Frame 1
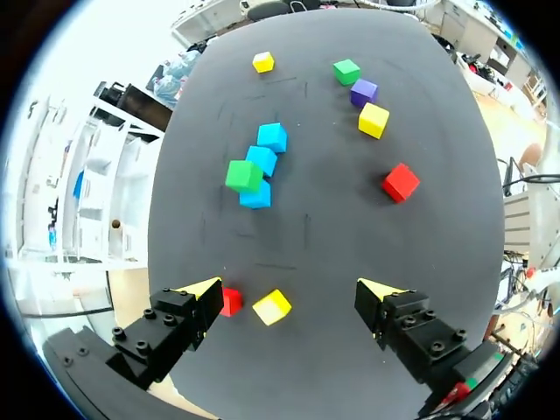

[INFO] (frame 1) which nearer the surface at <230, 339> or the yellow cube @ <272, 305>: the yellow cube @ <272, 305>
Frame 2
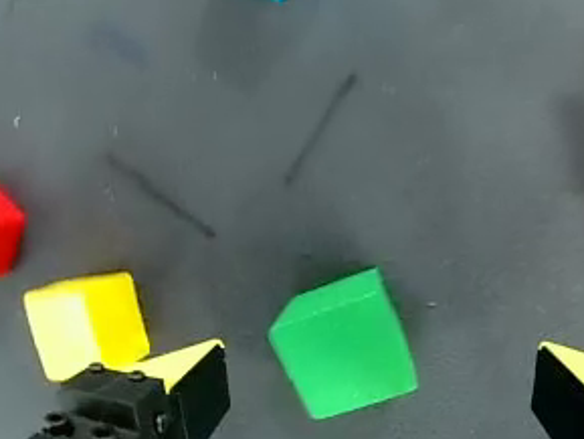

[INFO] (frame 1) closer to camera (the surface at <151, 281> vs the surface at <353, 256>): the surface at <353, 256>
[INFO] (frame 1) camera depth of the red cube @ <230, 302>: 22 centimeters
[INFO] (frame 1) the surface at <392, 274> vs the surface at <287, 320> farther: the surface at <287, 320>
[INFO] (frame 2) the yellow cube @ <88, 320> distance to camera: 12 centimeters
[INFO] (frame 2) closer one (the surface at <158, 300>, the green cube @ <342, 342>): the green cube @ <342, 342>
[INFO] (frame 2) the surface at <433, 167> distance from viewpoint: 12 centimeters
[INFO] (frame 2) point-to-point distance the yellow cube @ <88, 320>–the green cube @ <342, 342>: 8 centimeters
